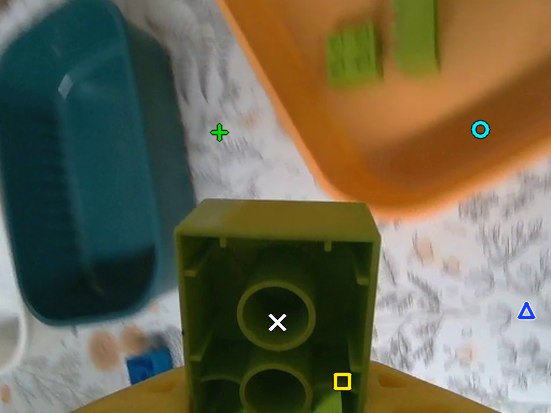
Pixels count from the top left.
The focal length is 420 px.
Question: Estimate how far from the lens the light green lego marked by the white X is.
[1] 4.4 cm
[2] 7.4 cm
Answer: [2]

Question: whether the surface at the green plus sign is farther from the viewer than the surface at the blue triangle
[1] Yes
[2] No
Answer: [1]

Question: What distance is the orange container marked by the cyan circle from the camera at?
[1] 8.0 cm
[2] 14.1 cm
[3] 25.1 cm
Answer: [3]

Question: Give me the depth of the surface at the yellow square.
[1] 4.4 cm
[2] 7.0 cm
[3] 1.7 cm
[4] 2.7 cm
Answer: [2]

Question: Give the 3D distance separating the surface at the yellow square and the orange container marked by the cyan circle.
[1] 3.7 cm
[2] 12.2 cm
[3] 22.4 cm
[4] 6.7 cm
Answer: [3]

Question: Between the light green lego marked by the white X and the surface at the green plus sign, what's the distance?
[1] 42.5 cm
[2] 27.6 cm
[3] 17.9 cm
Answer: [2]

